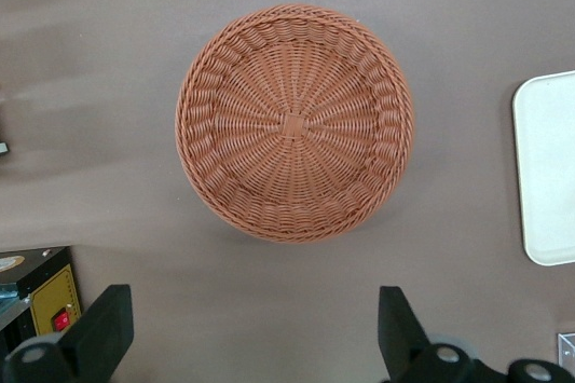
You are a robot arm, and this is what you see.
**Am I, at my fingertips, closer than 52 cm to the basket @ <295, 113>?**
Yes.

